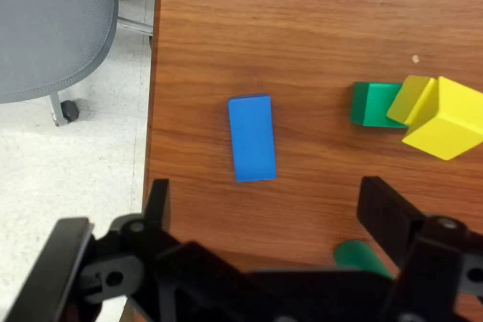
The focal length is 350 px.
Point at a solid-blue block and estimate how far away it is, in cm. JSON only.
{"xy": [248, 106], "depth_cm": 24.5}
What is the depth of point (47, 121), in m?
1.155
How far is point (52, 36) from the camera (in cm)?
58.1
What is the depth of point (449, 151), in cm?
20.4
